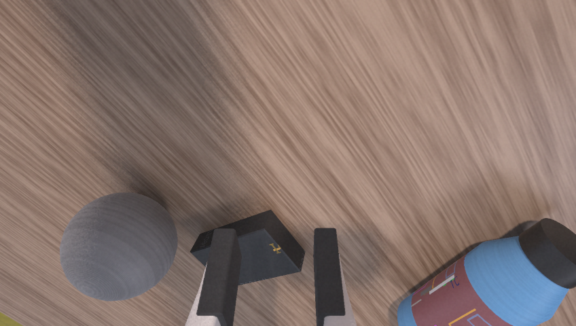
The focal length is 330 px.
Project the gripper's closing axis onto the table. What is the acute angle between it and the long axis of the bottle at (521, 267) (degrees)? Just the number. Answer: 65
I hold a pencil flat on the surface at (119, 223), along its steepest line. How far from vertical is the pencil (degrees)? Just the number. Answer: 13
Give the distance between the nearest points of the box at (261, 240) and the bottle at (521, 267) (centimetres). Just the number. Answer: 7
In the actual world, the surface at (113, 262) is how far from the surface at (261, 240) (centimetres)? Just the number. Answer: 8
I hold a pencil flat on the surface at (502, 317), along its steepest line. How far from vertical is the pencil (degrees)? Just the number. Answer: 72
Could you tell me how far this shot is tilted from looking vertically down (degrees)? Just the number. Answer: 38
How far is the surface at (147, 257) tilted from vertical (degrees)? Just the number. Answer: 26
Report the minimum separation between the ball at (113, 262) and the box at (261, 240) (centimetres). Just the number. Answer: 1
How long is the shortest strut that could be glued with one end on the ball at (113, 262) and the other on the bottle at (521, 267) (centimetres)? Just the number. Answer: 15
